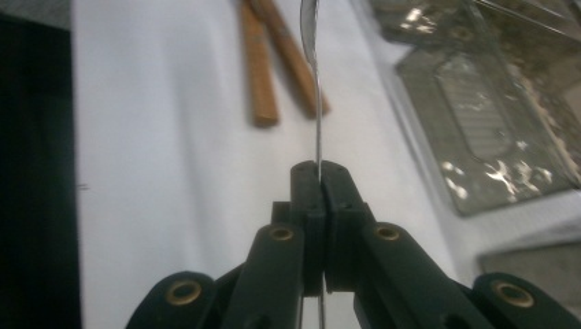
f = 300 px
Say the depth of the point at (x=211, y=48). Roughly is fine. 19 cm.
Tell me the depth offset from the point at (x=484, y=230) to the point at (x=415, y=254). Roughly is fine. -18 cm.
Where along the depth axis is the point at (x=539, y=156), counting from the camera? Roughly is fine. 18 cm.
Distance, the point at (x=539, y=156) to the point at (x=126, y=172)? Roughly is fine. 23 cm.
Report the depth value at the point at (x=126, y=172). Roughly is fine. 14 cm.
